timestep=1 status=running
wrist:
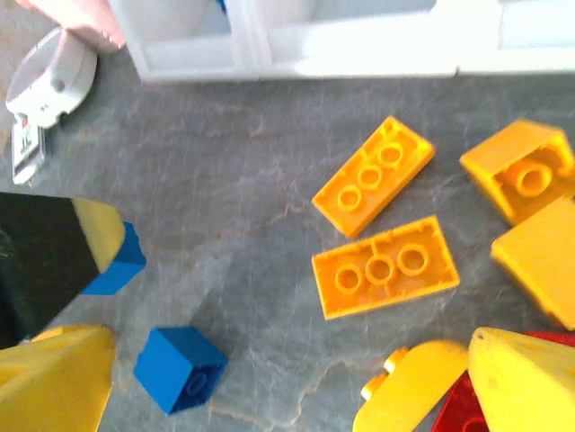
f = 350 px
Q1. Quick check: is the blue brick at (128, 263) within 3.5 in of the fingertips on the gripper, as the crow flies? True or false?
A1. False.

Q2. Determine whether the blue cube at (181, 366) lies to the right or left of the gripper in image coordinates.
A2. Left.

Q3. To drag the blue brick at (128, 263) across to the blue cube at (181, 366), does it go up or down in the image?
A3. Down.

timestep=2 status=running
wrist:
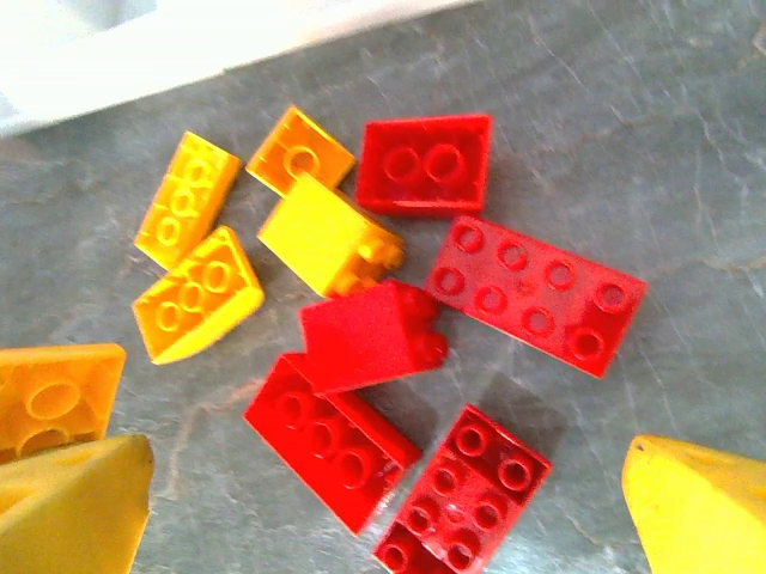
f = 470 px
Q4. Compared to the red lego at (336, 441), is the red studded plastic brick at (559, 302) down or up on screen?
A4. Up.

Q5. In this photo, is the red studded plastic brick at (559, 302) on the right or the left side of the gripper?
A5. Right.

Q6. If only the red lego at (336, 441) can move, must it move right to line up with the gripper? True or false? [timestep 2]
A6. True.

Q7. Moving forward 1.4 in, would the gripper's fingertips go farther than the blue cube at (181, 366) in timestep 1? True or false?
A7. False.

